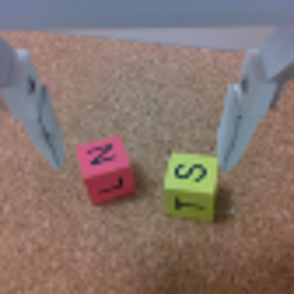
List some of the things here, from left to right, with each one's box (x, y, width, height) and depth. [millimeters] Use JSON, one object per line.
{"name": "red letter cube", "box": [77, 136, 59, 67], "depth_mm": 262}
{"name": "yellow-green letter cube", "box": [164, 154, 53, 66], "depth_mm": 251}

